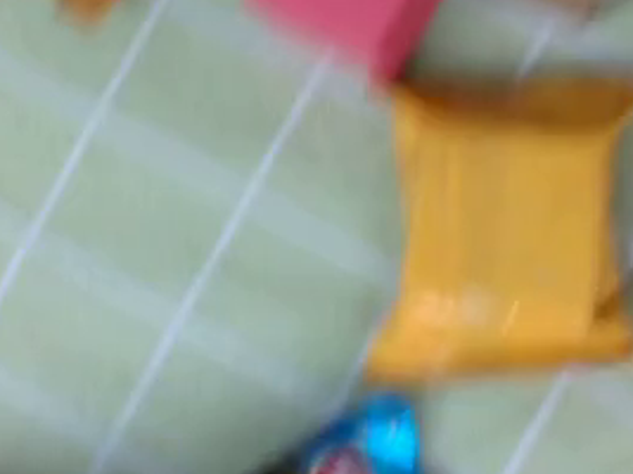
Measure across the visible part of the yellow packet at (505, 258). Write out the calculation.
Physical size ≈ 7.9 cm
Edges: (502, 371), (510, 79)
Size in the image = √((510 - 502)² + (371 - 79)²) = 292 px
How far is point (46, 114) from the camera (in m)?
0.40
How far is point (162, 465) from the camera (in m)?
0.39
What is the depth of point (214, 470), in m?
0.39
